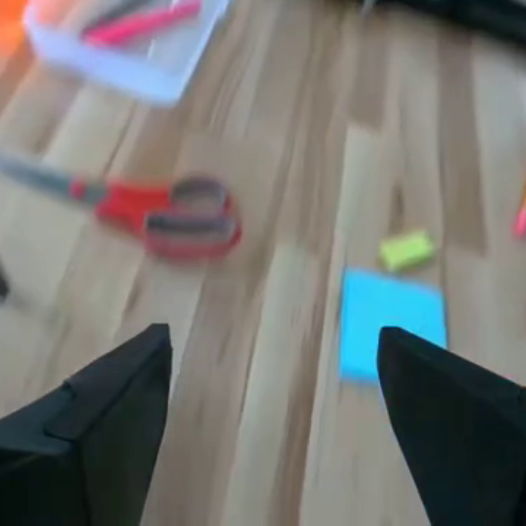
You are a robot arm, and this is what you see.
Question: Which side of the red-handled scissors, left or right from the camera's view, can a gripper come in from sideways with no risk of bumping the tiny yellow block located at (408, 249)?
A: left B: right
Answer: A

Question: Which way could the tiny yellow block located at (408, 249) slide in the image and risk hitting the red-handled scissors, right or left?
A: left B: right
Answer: A

